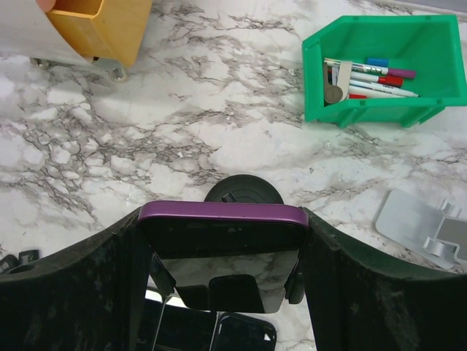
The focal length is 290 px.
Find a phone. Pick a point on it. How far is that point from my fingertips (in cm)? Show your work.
Where the fingertips would meet: at (224, 215), depth ~ 14.9 cm
Phone: at (229, 254), depth ~ 13.6 cm
Ahead = object depth - fingertip depth = 13.6 - 14.9 = -1.3 cm
Right of the fingertips ~ 0.3 cm
Down from the fingertips ~ 1.7 cm
Distance = sqrt(ahead**2 + right**2 + down**2) = sqrt((-1.3)**2 + 0.3**2 + 1.7**2) = 2.2 cm
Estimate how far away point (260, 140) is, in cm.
40.9
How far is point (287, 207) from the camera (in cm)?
11.9
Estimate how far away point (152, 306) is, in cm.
36.5
